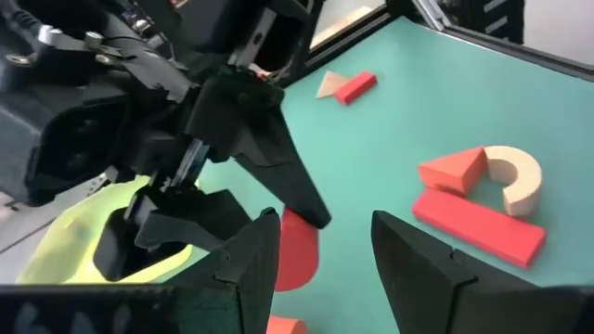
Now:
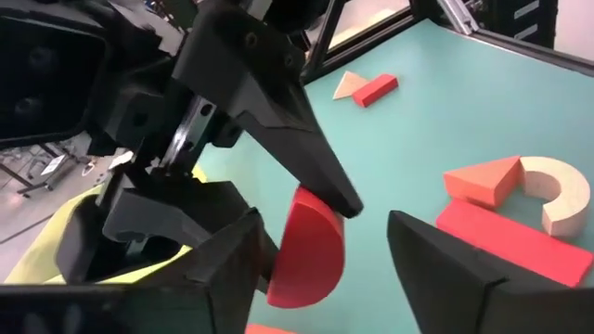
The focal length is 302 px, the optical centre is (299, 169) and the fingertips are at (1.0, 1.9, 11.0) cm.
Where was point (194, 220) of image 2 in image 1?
[205, 229]
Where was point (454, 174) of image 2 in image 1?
[427, 166]
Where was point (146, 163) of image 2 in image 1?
[160, 184]
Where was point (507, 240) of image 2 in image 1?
[473, 222]
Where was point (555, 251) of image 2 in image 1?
[514, 230]
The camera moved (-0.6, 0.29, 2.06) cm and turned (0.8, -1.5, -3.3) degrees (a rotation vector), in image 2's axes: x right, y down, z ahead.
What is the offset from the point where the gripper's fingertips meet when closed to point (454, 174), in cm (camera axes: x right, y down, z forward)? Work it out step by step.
In image 1: (427, 166)
Lens distortion: small
With the camera's turn undone = (427, 166) rotated by (-0.8, 1.5, 3.3) degrees = (436, 178)
Parallax in x = 436 − 454 = -18 px
Pixels from centre = 436 − 299 = 137 px
Depth = (focal length × move right − pixels from centre × move ahead) / parallax = (302 × (-0.6) − 137 × 2.06) / (-18) = (-181.2 − 282.22) / (-18) = -463.42 / (-18) = 25.7 cm
Right of the camera = (x − centre x) × depth / focal length = (454 − 299) × 25.7 / 302 = 13.2 cm
Down from the camera = (y − centre y) × depth / focal length = (174 − 169) × 25.7 / 302 = 0.4 cm
Offset = (right, down, depth) − fingertips = (13.2, 0.4, 25.7) − (1.0, 1.9, 11.0) = (12.2, -1.5, 14.7) cm
If I closed now, would that point be between the fingertips? no
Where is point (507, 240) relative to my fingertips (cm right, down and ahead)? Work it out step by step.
In image 1: (473, 222)
Lens distortion: small
With the camera's turn undone = (473, 222) rotated by (-0.8, 1.5, 3.3) degrees = (481, 238)
Parallax in x = 481 − 507 = -26 px
Pixels from centre = 481 − 299 = 182 px
Depth = (focal length × move right − pixels from centre × move ahead) / parallax = (302 × (-0.6) − 182 × 2.06) / (-26) = (-181.2 − 374.92) / (-26) = -556.12 / (-26) = 21.4 cm
Right of the camera ≈ 14.9 cm
Down from the camera ≈ 5.1 cm
Offset = (right, down, depth) − fingertips = (14.9, 5.1, 21.4) − (1.0, 1.9, 11.0) = (13.9, 3.2, 10.4) cm
If I closed now, would that point be between the fingertips? no
